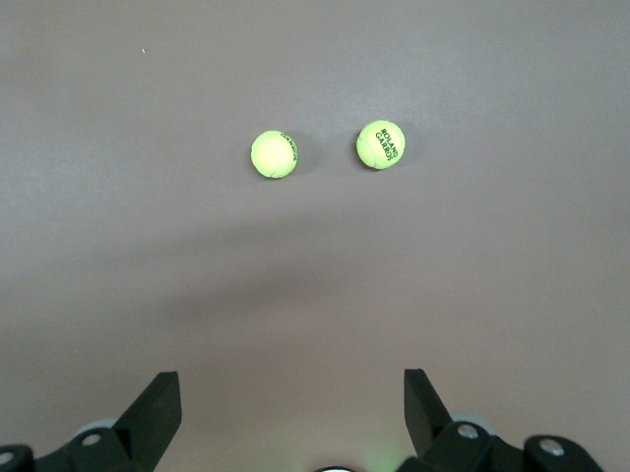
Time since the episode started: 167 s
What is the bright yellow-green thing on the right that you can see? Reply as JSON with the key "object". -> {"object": "tennis ball"}
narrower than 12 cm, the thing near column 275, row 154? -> yes
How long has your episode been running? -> 167 seconds
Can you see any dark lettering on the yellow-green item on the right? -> Yes, there is dark lettering on it.
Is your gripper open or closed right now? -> My gripper is open.
